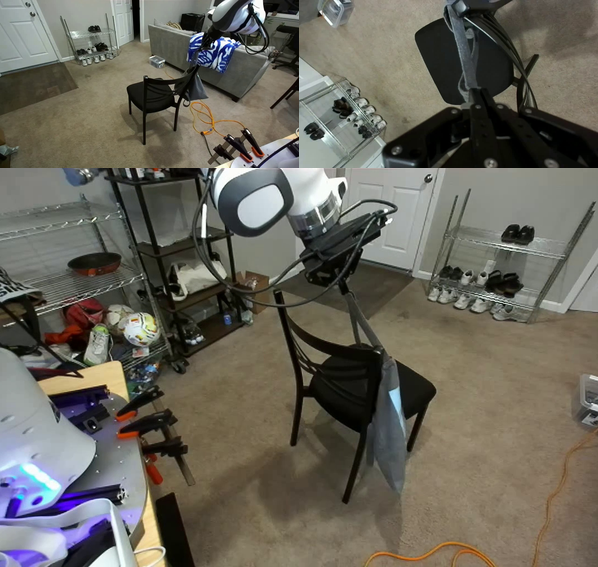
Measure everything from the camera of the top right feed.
relative depth the spot at pixel 308,148 wrt the spot at pixel 441,84: 40.1 inches
the spot at pixel 496,92 depth from viewpoint: 31.9 inches
range to the spot at pixel 349,67: 83.3 inches
